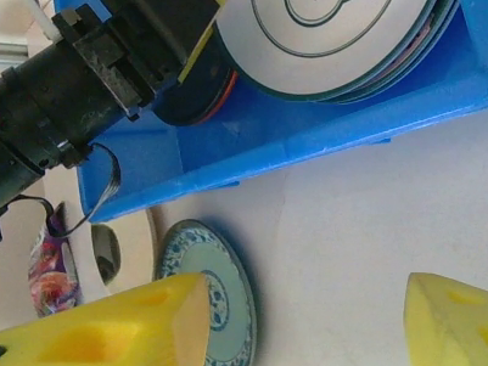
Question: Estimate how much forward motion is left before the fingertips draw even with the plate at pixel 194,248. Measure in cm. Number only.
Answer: 27.6

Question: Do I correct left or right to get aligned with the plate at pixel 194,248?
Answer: left

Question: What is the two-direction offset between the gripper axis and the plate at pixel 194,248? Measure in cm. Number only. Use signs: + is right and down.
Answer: (-10.3, 22.9)

